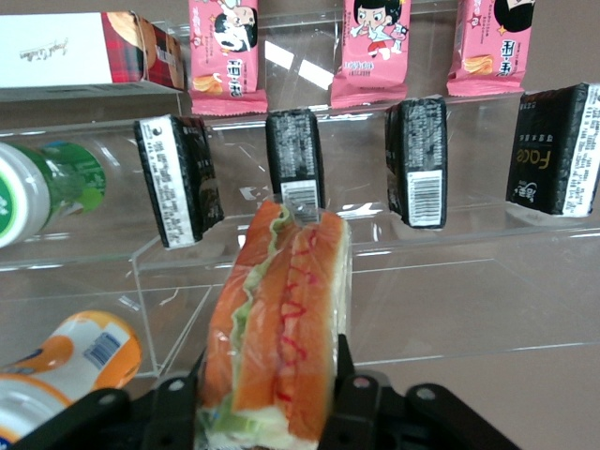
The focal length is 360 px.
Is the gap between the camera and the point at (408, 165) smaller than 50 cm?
yes
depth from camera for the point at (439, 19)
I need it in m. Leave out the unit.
0.311
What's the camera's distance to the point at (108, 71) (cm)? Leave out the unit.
21.7
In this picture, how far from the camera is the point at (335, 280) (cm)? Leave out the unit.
13.2
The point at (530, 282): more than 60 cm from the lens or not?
no
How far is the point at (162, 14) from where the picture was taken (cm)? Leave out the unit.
31.0
